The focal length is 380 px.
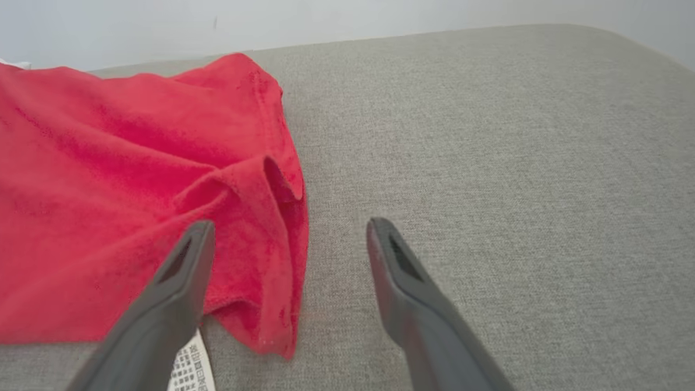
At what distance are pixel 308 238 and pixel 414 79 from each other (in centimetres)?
18.7

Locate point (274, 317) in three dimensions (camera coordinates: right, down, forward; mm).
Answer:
(-28, 47, 141)

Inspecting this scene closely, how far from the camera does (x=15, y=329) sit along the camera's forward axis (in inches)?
5.91

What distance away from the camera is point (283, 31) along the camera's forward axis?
1.925 ft

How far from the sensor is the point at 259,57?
39.5cm

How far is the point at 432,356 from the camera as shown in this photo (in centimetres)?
7.1

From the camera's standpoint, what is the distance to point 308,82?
320mm

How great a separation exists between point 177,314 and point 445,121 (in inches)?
8.69

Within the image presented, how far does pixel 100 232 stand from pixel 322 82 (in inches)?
8.01

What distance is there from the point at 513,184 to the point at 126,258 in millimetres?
196

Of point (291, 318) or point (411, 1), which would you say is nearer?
point (291, 318)

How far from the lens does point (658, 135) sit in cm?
24.7

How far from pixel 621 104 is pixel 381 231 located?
10.12 inches

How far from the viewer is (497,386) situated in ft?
0.21

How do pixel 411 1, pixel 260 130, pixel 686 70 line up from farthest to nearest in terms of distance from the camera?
pixel 411 1 → pixel 686 70 → pixel 260 130

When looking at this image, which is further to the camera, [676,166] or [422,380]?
[676,166]

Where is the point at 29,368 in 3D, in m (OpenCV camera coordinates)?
(-0.134, 0.073, 0.139)

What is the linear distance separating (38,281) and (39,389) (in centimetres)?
5.6

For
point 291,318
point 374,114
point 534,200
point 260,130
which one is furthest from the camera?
point 374,114

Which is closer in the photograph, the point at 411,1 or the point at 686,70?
the point at 686,70

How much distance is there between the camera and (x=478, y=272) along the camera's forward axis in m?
0.17

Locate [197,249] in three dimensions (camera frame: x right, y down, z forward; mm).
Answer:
(-38, 14, 94)

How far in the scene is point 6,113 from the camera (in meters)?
0.26
